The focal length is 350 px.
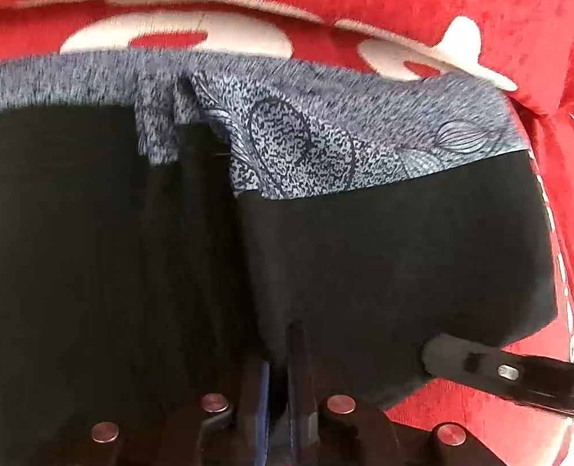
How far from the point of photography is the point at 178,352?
0.146 metres

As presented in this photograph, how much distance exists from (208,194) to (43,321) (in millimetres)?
104

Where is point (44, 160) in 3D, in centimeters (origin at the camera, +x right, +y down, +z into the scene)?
(-12.6, -3.9, 14.8)

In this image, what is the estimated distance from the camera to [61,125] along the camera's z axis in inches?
6.08

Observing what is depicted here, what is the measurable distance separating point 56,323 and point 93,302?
0.075ft

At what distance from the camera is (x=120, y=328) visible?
0.145 metres

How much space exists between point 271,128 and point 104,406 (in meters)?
0.161

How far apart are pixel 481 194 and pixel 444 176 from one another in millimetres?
32

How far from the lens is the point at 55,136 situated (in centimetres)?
15.2

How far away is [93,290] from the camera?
14.6cm

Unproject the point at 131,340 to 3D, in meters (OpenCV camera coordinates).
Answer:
(-0.071, 0.049, 0.144)

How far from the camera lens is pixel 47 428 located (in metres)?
0.122

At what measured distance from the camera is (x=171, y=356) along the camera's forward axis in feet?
0.476

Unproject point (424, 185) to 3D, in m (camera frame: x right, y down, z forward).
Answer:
(0.083, -0.029, 0.200)

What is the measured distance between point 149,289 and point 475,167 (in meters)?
0.208

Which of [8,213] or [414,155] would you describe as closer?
[8,213]

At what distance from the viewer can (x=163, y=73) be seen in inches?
6.84

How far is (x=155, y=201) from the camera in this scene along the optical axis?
6.39 inches

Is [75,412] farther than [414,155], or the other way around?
[414,155]

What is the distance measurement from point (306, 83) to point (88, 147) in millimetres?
126

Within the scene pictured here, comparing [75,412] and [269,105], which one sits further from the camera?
[269,105]
